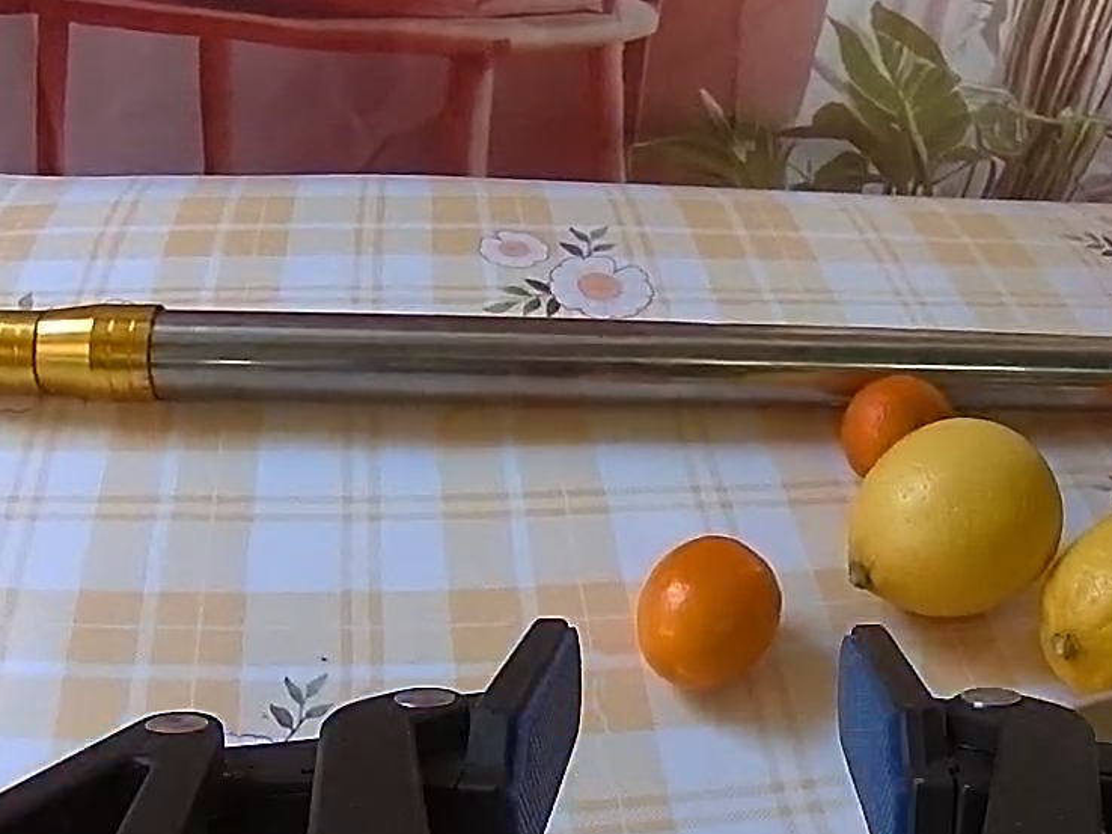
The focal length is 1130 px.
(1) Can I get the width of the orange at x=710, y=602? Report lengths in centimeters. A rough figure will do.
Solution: Roughly 4 cm.
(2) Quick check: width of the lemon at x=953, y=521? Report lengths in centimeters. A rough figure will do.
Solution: I'd say 6 cm.
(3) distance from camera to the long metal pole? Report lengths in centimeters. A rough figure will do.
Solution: 31 cm from the camera.
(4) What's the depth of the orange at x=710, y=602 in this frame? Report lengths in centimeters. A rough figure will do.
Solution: Its depth is about 28 cm.
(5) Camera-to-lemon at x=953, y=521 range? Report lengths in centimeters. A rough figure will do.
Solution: 29 cm.
